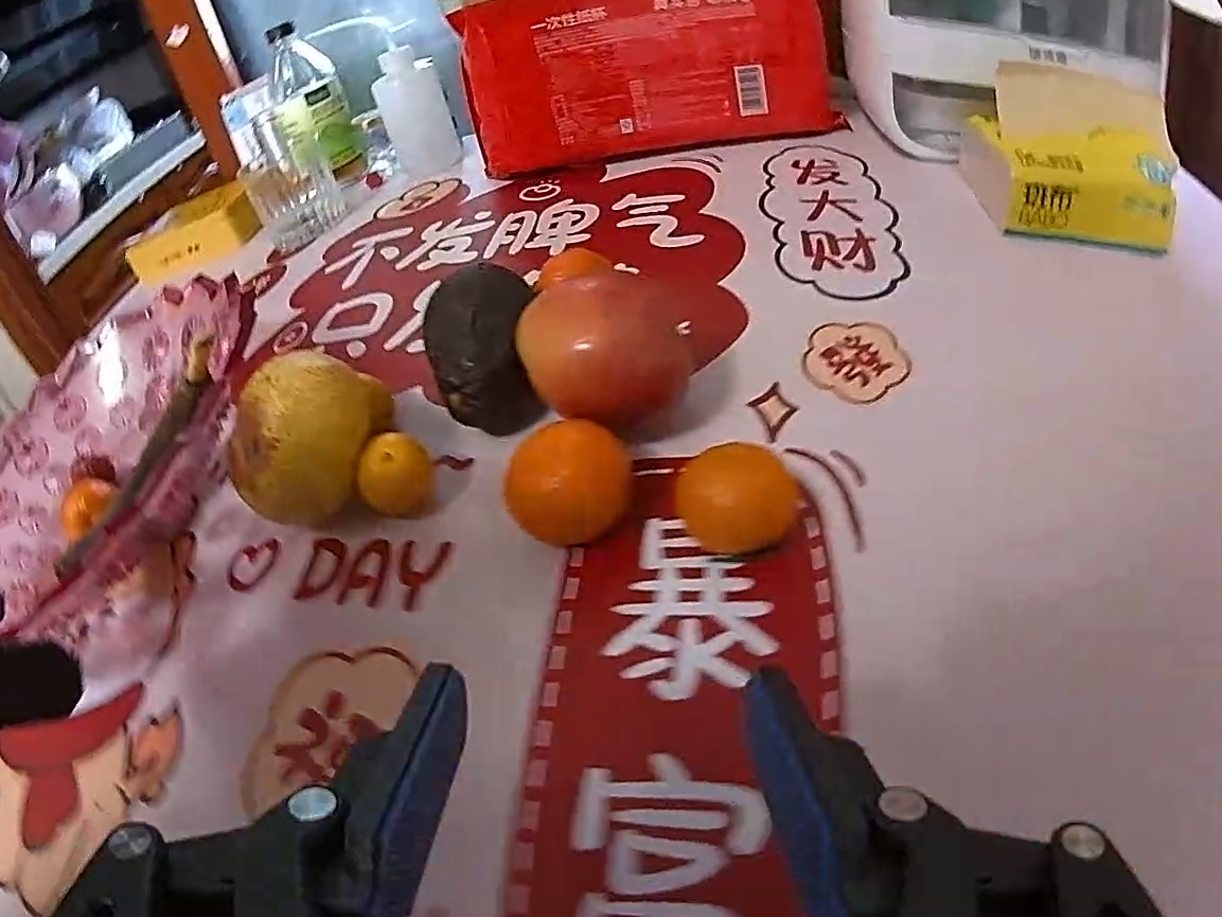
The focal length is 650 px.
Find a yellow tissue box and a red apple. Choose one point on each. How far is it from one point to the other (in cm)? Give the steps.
Yellow tissue box: pixel (1076, 159), depth: about 27.4 cm
Red apple: pixel (599, 341), depth: about 22.6 cm
Offset in the image plane: about 32.8 cm
Depth offset = 27.4 - 22.6 = 4.8 cm
Distance = sqrt(offset in the image plane^2 + depth offset^2) = sqrt(32.8^2 + 4.8^2) = 33.1 cm
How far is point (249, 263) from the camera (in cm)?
51.3
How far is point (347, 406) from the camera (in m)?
0.236
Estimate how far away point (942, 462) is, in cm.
22.9
